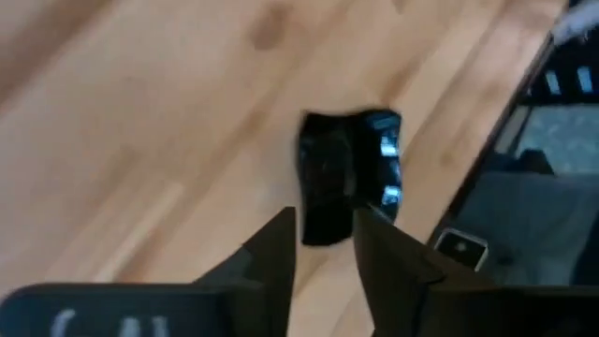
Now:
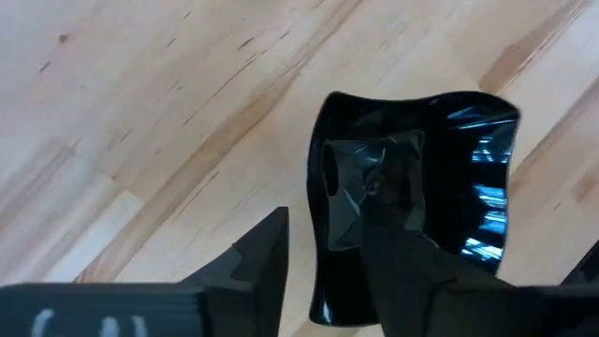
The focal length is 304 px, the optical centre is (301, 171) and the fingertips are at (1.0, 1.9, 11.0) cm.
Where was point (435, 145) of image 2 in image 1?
[359, 141]
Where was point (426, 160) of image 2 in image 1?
[354, 150]
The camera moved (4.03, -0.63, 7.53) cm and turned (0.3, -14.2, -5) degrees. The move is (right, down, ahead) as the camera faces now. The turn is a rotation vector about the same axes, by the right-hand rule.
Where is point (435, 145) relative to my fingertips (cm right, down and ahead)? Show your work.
Match in image 1: (359, 141)
Lens distortion: small, but there's too little parallax to triangulate reliably
Estimated depth: about 12.3 cm
Right of the camera = (x - centre x) * depth / focal length = (435 - 301) * 12.3 / 304 = 5.4 cm
Down from the camera = (y - centre y) * depth / focal length = (145 - 171) * 12.3 / 304 = -1.1 cm
From the fingertips = (right, down, depth) - fingertips = (5.4, -1.1, 12.3) - (1.0, 1.9, 11.0) = (4.4, -3.0, 1.3) cm
Would the fingertips close on that exact spot? no
